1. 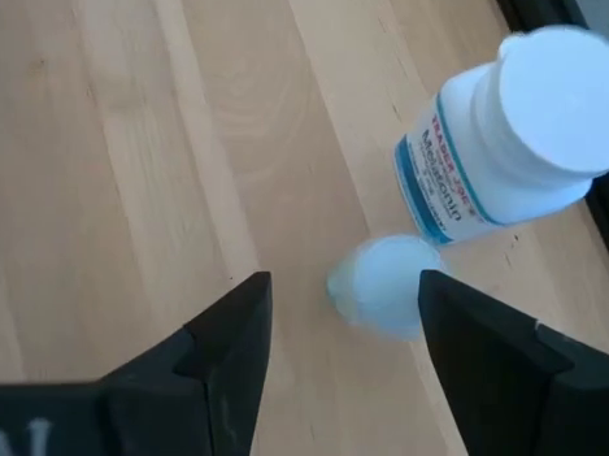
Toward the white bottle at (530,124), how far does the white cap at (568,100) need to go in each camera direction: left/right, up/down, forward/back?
0.9 centimeters to the left; 0.6 centimeters down; 0.1 centimeters back
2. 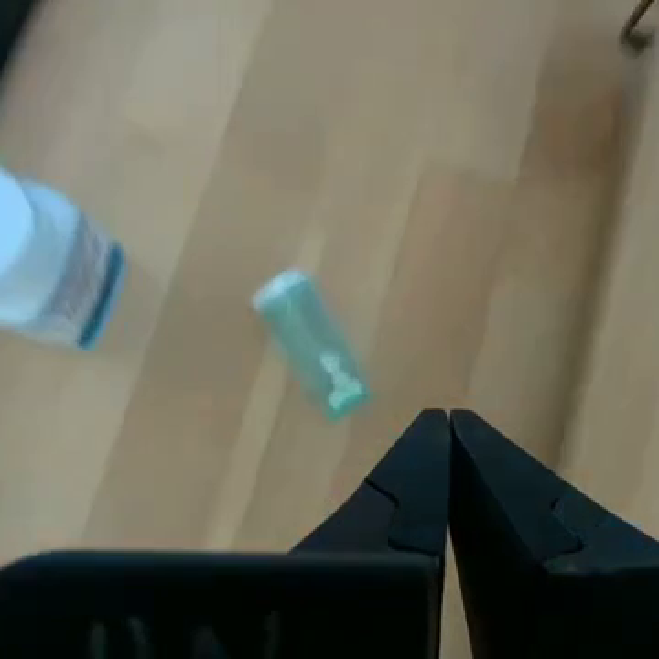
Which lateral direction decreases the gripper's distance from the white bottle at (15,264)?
Left
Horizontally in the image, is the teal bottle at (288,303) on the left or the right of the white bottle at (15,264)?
Right
